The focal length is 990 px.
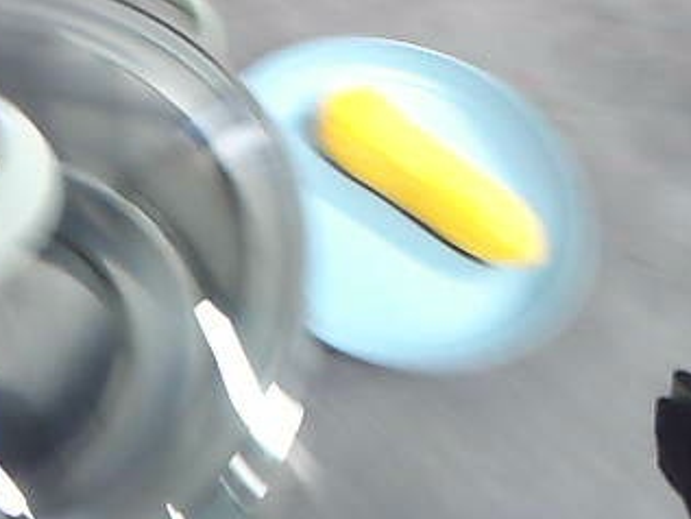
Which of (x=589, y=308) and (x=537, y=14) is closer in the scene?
(x=589, y=308)

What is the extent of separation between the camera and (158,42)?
0.372 m

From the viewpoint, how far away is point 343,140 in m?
0.503

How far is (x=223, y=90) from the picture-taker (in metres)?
0.367

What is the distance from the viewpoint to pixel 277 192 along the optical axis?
354 millimetres

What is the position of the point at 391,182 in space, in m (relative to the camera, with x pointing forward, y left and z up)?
(0.501, -0.023, 0.039)

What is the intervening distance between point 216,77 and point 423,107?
0.207m

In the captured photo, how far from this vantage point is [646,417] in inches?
19.56

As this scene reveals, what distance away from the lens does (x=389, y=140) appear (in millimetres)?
498

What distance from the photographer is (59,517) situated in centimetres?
38.0

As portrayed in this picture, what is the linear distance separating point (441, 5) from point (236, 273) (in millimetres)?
310

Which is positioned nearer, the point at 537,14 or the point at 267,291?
the point at 267,291

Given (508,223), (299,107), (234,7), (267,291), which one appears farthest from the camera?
(234,7)

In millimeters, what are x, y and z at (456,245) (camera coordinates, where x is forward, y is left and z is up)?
(505, -57, 7)

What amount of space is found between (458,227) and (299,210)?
165 mm

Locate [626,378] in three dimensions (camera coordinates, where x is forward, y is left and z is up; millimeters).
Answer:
(505, -141, -60)

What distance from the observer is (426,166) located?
496 millimetres

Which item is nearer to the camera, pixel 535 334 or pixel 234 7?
pixel 535 334

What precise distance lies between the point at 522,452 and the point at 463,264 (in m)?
0.098

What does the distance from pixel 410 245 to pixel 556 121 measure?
140 mm

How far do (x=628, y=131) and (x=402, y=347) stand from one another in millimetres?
219

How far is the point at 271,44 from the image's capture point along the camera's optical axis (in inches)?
22.13

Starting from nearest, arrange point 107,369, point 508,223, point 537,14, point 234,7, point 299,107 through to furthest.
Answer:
point 107,369 → point 508,223 → point 299,107 → point 234,7 → point 537,14
